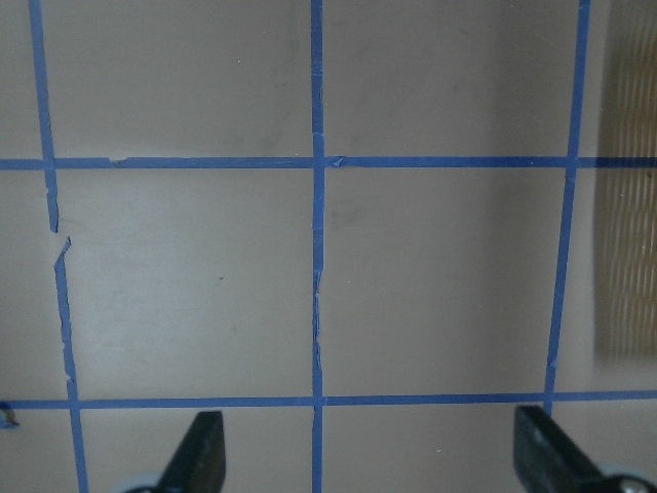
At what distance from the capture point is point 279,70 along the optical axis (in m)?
0.423

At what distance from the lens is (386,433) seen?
49.7 cm

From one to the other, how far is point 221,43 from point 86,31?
0.381 feet

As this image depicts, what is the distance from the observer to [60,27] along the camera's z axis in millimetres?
410

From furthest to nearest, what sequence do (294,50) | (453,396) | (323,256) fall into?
(453,396)
(323,256)
(294,50)

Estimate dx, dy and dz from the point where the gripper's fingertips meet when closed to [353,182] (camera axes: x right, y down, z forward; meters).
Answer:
(0.010, -0.117, 0.284)

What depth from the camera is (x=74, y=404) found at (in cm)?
48.1

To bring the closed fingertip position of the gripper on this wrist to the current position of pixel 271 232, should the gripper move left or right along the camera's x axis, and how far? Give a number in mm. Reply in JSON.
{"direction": "left", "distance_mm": 68}

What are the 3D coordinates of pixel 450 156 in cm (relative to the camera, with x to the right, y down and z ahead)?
(11.1, -8.3, 44.2)

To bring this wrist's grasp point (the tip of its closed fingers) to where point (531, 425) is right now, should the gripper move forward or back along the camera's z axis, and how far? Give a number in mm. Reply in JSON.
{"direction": "back", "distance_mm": 27}

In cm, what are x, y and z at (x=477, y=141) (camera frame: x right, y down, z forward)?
(13.6, -9.7, 44.0)

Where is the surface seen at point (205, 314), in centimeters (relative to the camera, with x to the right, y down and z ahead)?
(-12.2, 6.7, 46.6)

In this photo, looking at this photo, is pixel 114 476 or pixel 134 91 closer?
pixel 134 91

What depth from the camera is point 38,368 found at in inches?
18.60

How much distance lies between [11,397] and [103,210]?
21.9 centimetres

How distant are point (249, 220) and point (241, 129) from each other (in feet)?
0.271

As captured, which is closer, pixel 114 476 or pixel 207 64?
pixel 207 64

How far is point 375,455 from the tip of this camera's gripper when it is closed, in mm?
380

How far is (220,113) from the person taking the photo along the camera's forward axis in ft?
1.406

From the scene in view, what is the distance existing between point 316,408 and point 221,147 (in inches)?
10.83

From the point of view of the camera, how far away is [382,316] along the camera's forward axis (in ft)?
1.548

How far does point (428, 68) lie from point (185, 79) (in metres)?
0.216

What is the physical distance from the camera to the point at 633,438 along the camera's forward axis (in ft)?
1.663

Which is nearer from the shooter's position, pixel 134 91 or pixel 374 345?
pixel 134 91

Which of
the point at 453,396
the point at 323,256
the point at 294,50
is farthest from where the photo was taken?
the point at 453,396

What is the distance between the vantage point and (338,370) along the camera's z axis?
0.482 m

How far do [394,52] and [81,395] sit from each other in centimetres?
44.9
